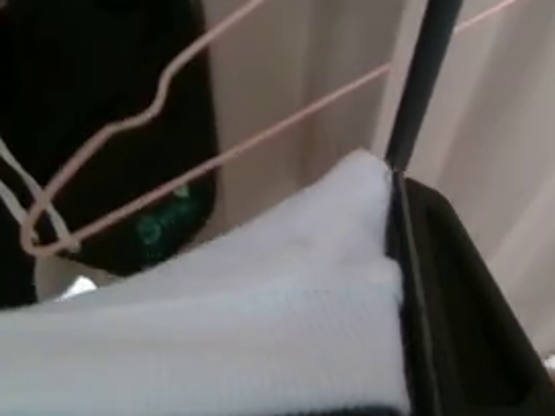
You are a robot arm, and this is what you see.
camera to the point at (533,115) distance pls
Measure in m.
about 0.771 m

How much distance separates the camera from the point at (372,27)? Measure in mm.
about 704 mm

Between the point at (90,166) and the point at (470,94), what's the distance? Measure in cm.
about 43.9 cm

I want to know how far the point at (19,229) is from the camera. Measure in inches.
about 23.5 in

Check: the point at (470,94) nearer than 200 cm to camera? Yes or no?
yes

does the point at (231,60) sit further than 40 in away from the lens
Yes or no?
no

